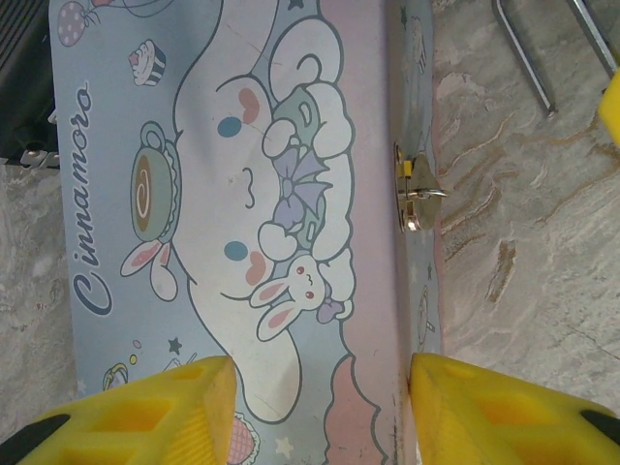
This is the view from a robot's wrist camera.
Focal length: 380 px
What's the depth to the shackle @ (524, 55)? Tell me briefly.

Somewhere near 0.135 metres.

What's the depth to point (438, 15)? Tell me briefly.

Somewhere near 0.148 metres.

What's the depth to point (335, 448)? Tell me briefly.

Somewhere near 0.096 metres.

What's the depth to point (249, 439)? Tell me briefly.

Somewhere near 0.108 metres.

